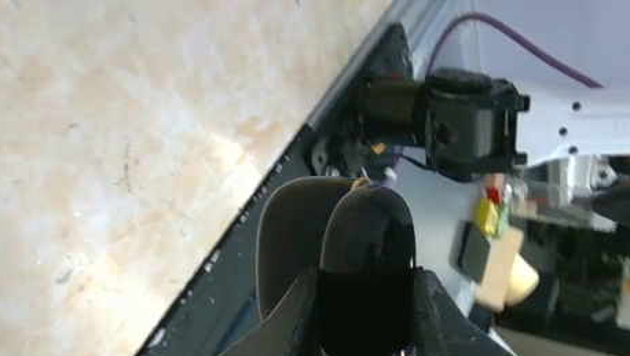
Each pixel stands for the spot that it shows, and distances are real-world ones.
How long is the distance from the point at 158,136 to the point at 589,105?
0.322 m

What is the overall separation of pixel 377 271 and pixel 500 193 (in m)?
0.898

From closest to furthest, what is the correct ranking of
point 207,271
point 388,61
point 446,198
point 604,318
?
point 207,271, point 388,61, point 446,198, point 604,318

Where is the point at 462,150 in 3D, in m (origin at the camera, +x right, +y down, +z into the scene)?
(0.120, -0.022, 0.474)

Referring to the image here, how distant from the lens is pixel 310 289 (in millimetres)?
128

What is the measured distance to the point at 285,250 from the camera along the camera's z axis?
0.530 feet

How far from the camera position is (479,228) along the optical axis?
0.934 m

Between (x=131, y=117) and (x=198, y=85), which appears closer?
(x=131, y=117)

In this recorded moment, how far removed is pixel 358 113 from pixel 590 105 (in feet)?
0.650

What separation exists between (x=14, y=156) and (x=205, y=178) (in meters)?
0.132

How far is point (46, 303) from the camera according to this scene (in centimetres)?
31.6

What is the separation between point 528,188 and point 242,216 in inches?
31.60

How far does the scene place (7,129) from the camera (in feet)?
0.940

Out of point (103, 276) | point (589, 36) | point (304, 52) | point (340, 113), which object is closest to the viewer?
point (103, 276)

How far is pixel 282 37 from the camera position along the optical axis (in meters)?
0.454

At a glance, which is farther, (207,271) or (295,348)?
(207,271)

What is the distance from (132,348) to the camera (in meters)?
0.370

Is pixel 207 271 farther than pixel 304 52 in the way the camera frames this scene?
No

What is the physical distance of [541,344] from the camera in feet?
14.408

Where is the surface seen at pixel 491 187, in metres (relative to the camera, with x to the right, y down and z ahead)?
(0.291, 0.016, 0.956)

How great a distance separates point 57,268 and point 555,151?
0.362 metres

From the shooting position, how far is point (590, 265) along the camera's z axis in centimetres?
535.5

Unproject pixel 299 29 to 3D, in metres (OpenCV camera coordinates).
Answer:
(-0.011, -0.115, 0.471)
